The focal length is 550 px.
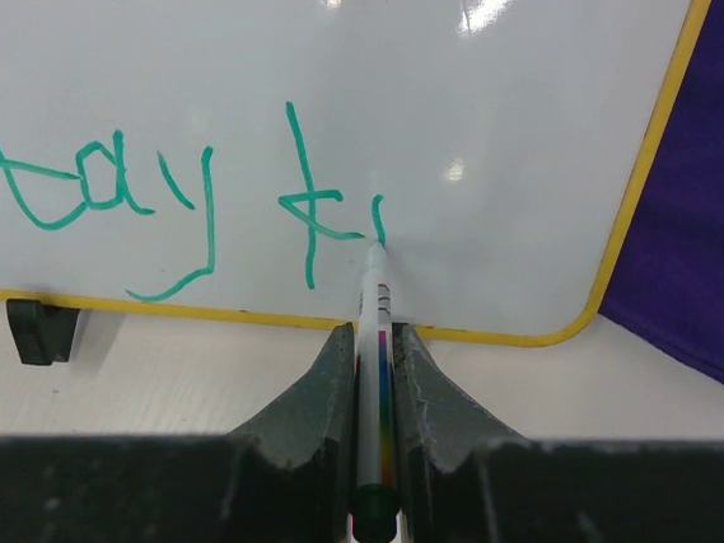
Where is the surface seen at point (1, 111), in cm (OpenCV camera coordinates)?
(-13.4, -6.0, 20.9)

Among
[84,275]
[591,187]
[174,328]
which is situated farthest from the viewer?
[174,328]

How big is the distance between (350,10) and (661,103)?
0.385 feet

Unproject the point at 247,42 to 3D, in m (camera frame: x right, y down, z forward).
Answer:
(-0.040, -0.080, 0.192)

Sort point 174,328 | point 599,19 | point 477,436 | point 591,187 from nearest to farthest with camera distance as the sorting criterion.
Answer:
point 477,436 < point 599,19 < point 591,187 < point 174,328

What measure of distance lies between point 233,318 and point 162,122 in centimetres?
9.0

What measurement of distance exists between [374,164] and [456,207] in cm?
3.8

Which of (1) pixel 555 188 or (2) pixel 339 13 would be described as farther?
(1) pixel 555 188

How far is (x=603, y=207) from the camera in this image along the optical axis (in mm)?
219

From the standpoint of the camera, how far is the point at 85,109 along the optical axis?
0.681 ft

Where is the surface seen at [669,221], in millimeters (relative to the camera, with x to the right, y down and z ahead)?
(159, -26, 277)

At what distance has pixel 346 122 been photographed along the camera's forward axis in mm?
206

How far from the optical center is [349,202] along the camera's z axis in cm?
22.2

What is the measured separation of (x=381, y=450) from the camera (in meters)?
0.097

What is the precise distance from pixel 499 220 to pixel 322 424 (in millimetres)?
160

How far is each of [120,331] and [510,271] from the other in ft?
0.616

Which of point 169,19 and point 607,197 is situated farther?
point 607,197

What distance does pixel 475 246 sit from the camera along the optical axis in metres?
0.230

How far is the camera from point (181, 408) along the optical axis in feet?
0.840

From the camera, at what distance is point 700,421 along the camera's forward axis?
253 mm

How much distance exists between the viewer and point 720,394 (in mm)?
258

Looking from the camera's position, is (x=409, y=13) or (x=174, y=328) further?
(x=174, y=328)

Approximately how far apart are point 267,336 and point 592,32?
189 mm
